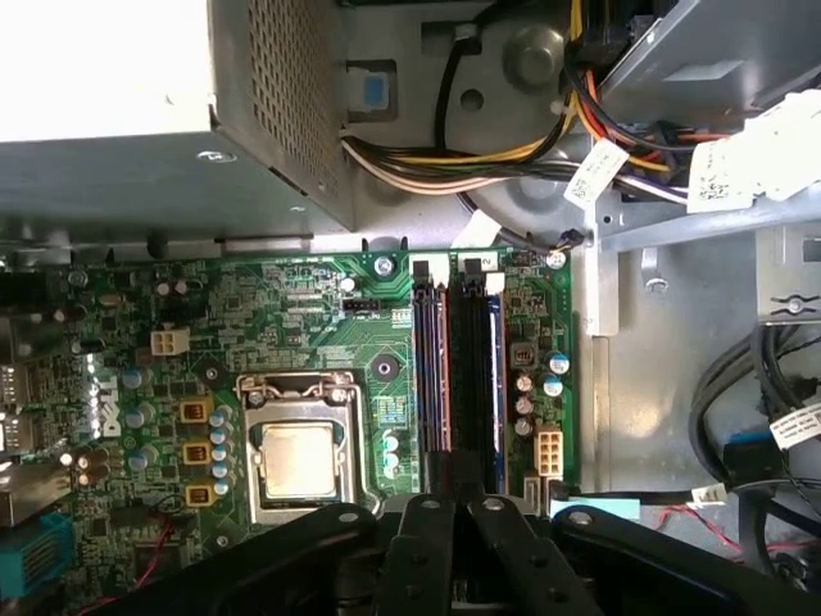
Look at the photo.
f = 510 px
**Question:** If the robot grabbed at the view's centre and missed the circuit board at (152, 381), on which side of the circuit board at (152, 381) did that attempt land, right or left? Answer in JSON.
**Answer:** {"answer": "right"}

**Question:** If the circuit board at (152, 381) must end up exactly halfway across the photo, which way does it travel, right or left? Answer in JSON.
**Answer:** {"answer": "right"}

